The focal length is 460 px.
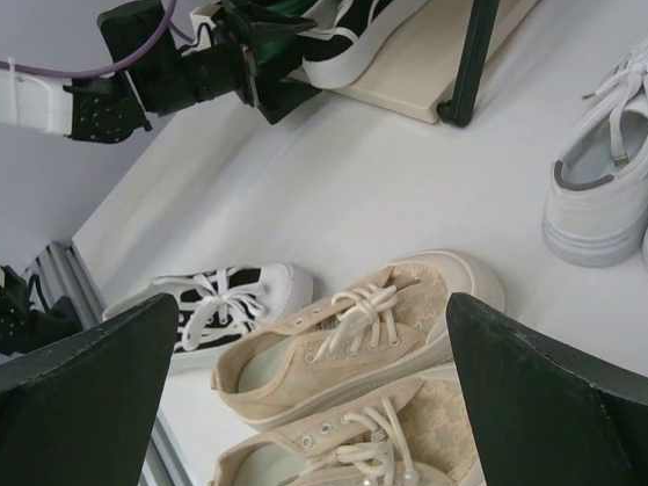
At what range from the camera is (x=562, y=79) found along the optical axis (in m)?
0.441

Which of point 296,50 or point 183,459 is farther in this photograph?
point 296,50

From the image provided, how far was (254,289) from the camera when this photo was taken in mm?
441

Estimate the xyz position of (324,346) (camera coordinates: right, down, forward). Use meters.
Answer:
(0.000, 0.070, 0.309)

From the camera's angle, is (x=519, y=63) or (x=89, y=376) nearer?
(x=89, y=376)

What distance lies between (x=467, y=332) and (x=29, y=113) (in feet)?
1.643

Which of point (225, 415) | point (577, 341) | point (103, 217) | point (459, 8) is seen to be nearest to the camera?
point (577, 341)

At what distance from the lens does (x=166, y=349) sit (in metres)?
0.138

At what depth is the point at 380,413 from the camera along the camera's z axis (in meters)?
0.306

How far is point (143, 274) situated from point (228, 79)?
1.023 feet

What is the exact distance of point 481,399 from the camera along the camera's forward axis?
120 millimetres

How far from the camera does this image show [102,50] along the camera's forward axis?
805 mm

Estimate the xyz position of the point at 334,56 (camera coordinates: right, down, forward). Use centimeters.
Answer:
(1.3, -22.5, 54.5)

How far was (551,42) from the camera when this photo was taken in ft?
1.548

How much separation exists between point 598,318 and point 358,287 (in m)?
0.178

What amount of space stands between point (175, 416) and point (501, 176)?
0.419 meters

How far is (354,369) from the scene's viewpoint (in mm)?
344

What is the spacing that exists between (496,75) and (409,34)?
0.137 meters

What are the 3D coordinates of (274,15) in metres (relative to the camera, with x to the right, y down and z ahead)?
(-0.058, -0.265, 0.525)

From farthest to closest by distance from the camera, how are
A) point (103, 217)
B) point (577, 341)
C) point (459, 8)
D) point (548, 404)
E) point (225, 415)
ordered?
point (103, 217), point (459, 8), point (225, 415), point (577, 341), point (548, 404)

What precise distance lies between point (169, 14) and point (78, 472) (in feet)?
1.635

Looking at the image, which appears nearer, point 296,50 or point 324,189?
point 324,189

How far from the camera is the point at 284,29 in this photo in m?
0.501
